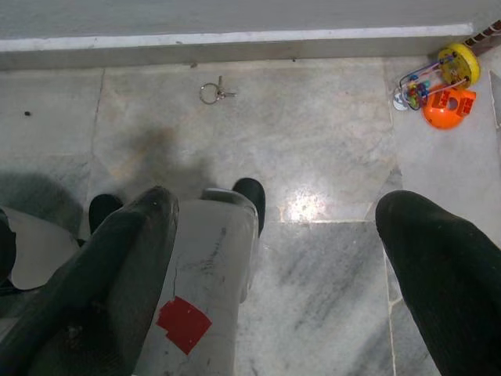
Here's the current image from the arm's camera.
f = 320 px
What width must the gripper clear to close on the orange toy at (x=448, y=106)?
7.7 centimeters
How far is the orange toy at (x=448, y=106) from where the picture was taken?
61.3 centimeters
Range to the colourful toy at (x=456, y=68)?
58.3 centimeters
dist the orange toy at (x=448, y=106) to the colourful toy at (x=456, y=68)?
6.9 centimeters
